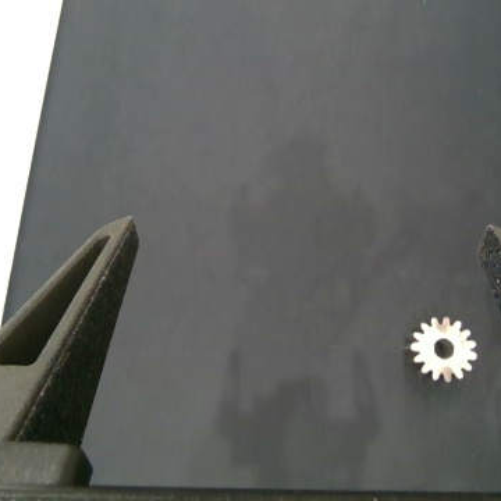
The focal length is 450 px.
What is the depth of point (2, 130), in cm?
47.2
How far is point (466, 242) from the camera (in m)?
0.41
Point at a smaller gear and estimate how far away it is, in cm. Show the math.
Location: (443, 347)
Edges: (422, 324), (463, 372)
Apparent size = √((463 − 422)² + (372 − 324)²) = 63 px
Physical size ≈ 5.1 cm
Distance = focal length × physical size / apparent size = 450 × 5.1 / 63 = 36.4 cm
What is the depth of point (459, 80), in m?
0.46
